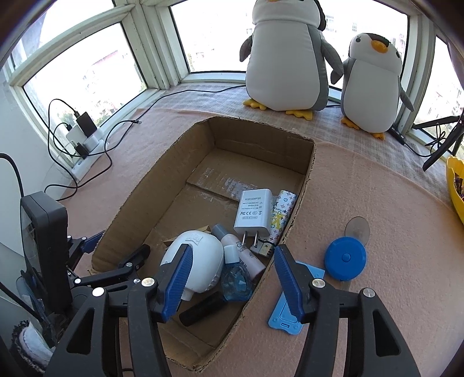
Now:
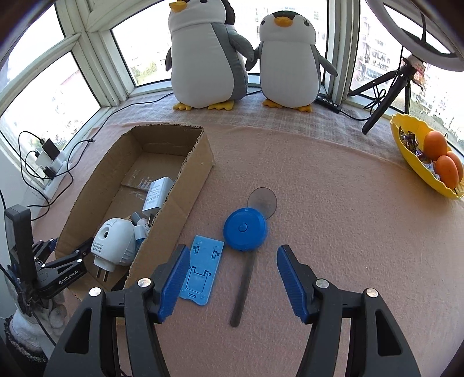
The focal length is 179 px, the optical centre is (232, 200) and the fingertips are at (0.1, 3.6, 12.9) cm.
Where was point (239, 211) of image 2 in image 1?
[342, 240]
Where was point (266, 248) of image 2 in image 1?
[357, 278]
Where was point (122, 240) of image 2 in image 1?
[212, 264]
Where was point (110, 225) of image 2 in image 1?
[195, 243]
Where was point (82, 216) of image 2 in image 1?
[134, 216]
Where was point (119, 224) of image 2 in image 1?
[208, 242]
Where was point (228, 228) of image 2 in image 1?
[330, 256]
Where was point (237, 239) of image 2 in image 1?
[339, 269]
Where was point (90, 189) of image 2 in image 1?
[150, 183]
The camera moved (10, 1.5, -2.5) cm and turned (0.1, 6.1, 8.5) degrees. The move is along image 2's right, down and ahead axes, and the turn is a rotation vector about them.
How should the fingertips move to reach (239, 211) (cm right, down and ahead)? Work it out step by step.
Match in image 1: (342, 240)
Lens distortion: too large to triangulate
Depth ≈ 20.3 cm
Right of the camera = (x - centre x) · depth / focal length = (239 - 232) · 20.3 / 179 = 0.8 cm
Down from the camera = (y - centre y) · depth / focal length = (211 - 200) · 20.3 / 179 = 1.2 cm
Offset = (right, down, depth) - fingertips = (0.8, 1.2, 20.3) - (0.1, 3.6, 12.9) = (0.7, -2.4, 7.4) cm
Between the fingers? no
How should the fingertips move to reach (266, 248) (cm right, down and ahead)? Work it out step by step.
Match in image 1: (357, 278)
Lens distortion: too large to triangulate
Depth ≈ 19.4 cm
Right of the camera ≈ 3.9 cm
Down from the camera ≈ 5.4 cm
Offset = (right, down, depth) - fingertips = (3.9, 5.4, 19.4) - (0.1, 3.6, 12.9) = (3.8, 1.8, 6.5) cm
Between the fingers? no
